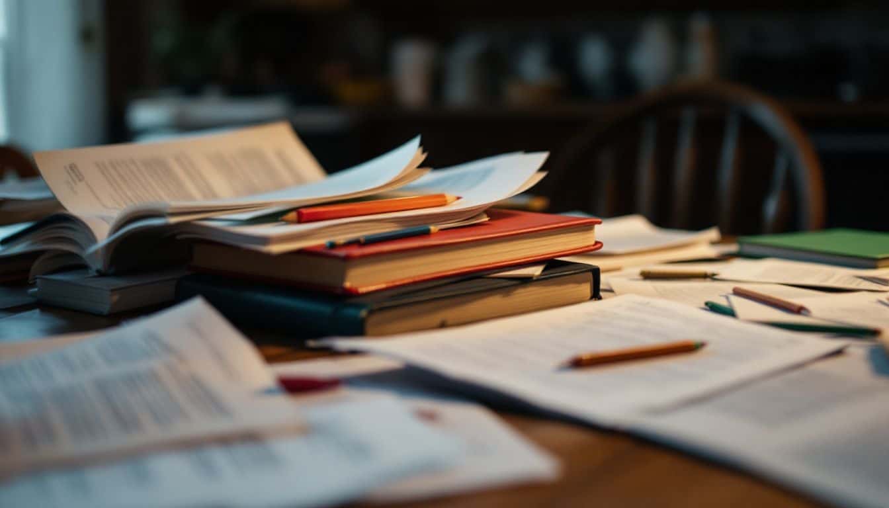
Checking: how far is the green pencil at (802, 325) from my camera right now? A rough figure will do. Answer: 86 cm
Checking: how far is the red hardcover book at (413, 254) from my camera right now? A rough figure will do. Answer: 87 cm
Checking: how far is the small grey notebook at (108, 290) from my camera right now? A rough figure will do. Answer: 93 cm
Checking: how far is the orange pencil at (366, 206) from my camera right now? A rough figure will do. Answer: 92 cm
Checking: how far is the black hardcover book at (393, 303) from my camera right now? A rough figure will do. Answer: 83 cm
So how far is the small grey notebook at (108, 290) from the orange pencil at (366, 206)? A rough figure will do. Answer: 18 cm
